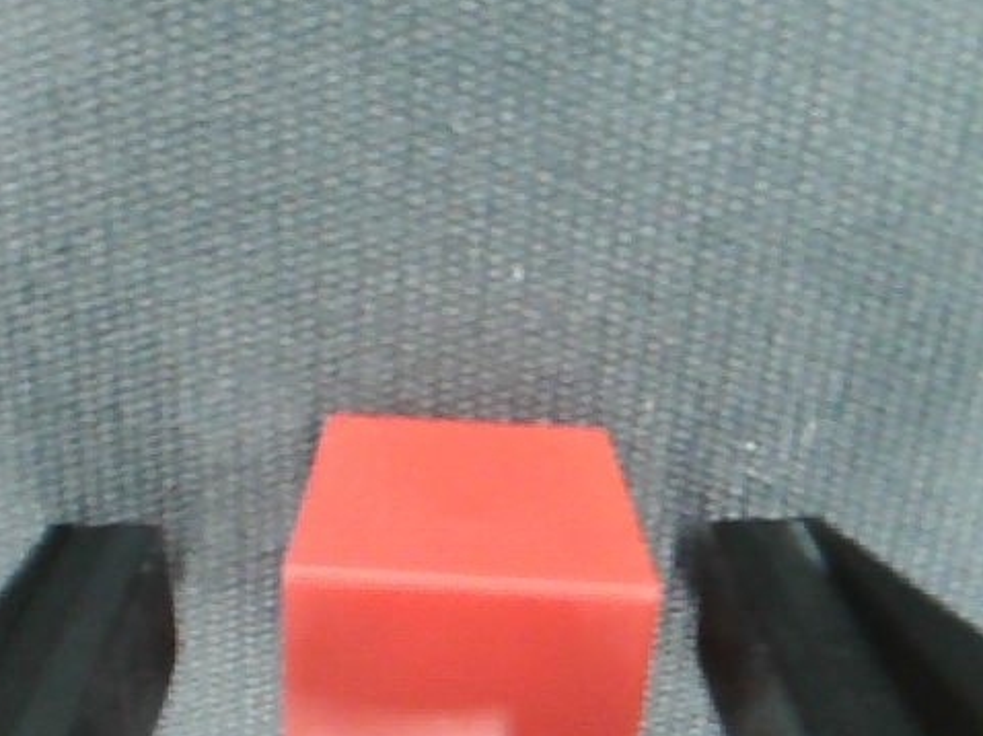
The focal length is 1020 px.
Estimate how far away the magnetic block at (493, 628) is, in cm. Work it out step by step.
Real size ≈ 3.1 cm
Endpoints: (284, 627), (652, 630)
Apparent size = √((652 - 284)² + (630 - 627)²) = 368 px
Distance = focal length · real size / apparent size = 1020 · 3.1 / 368 = 8.6 cm
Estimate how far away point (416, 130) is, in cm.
10.6
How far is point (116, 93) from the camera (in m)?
0.10
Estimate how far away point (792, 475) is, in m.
0.12
